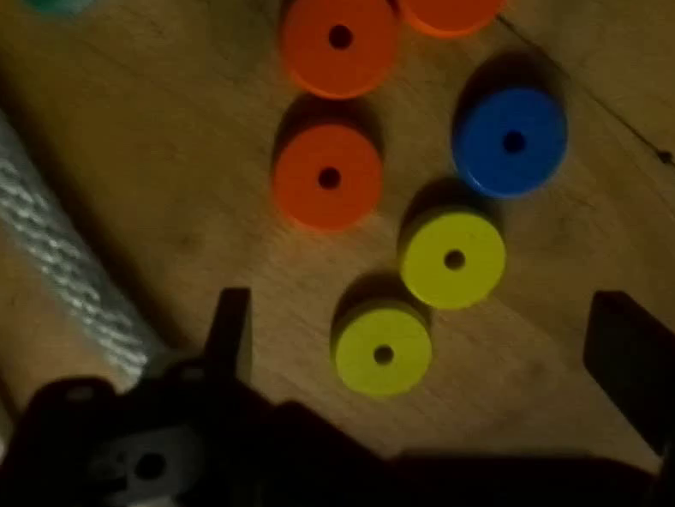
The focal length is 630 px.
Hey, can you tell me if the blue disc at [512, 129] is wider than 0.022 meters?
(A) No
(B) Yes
B
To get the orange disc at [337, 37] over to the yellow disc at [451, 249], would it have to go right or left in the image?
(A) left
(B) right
B
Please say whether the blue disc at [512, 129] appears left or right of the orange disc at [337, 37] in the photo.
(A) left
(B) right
B
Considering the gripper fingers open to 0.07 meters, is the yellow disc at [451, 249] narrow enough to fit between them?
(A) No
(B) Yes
B
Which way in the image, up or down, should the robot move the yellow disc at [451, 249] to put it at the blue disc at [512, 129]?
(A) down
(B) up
B
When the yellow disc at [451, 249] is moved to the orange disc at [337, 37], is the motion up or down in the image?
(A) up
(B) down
A
